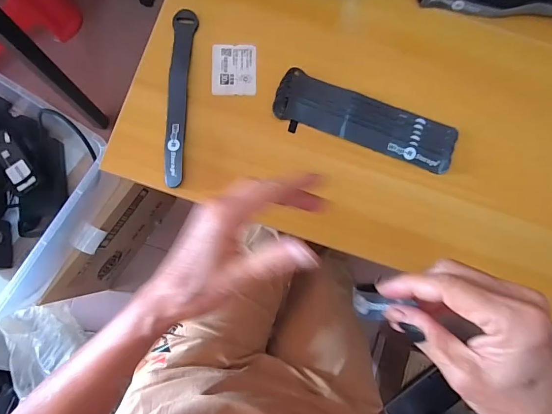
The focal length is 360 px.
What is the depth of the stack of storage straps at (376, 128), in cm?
39.1
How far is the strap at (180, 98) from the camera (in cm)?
38.8
